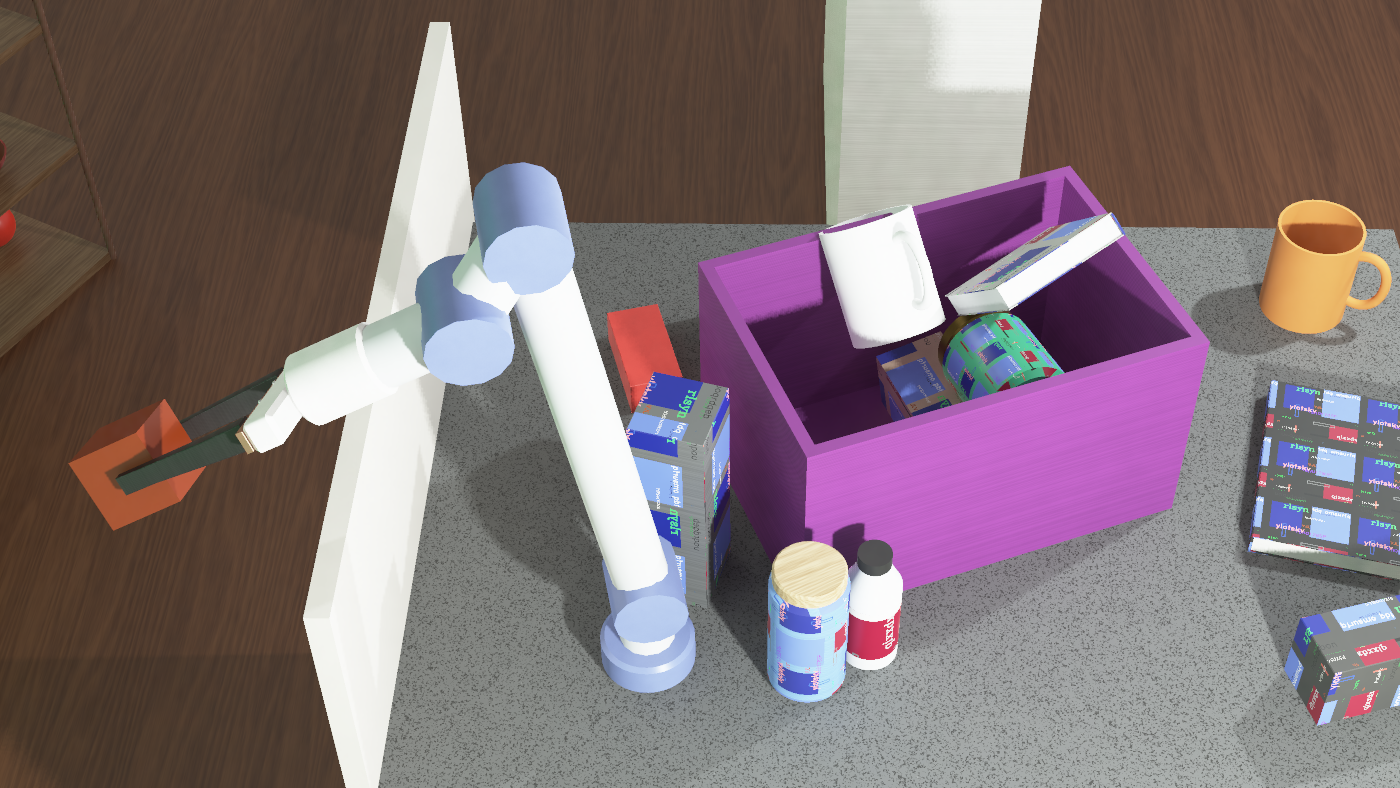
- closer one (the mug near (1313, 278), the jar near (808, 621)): The jar.
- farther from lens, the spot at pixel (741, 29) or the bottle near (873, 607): The spot at pixel (741, 29).
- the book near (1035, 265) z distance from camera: 171 centimetres.
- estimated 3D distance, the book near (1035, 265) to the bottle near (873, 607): 32 centimetres.
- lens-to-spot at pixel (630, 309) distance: 206 centimetres.
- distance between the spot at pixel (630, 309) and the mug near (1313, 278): 69 centimetres.
